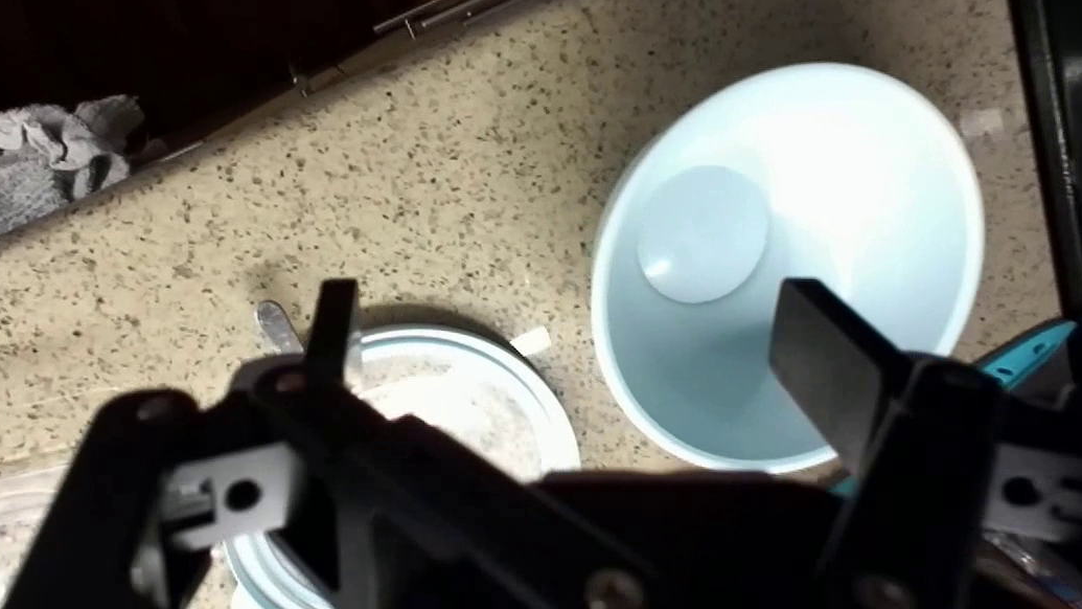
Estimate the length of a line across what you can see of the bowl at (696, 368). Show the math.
Physical size ~ 18.3 cm
Edge pixels: (621, 408), (944, 118)
Apparent size = sqrt((944 - 621)**2 + (408 - 118)**2) = 434 px
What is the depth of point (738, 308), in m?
0.416
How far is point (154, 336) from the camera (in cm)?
36.8
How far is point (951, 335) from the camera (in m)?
0.351
